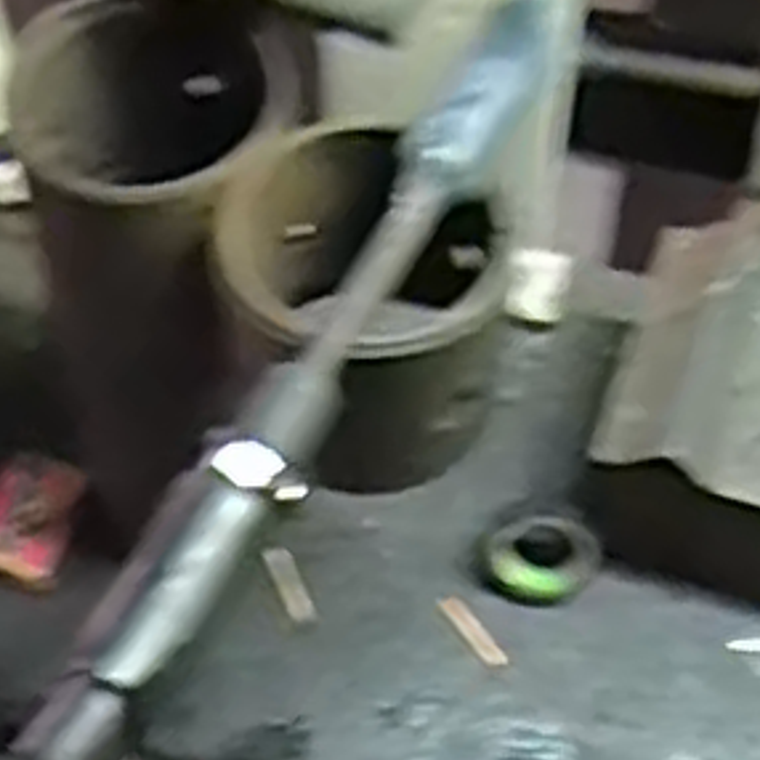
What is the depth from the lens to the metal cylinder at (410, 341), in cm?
49.3
